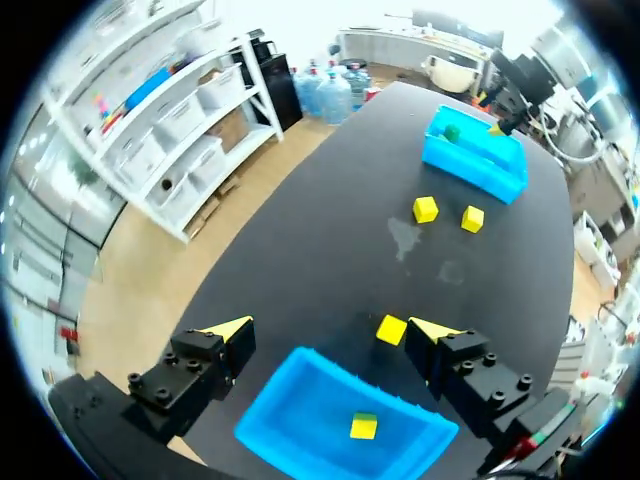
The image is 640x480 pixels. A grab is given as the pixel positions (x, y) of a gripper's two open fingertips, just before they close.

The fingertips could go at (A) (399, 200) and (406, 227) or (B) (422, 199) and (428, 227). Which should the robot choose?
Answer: B

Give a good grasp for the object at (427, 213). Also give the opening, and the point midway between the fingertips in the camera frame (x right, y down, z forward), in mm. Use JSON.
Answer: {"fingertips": [[402, 207], [444, 217]], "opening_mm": 78, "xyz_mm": [159, -54, 328]}

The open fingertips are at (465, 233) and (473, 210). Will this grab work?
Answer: Yes

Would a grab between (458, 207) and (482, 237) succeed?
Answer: Yes

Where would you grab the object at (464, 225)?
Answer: [[457, 216], [482, 227]]

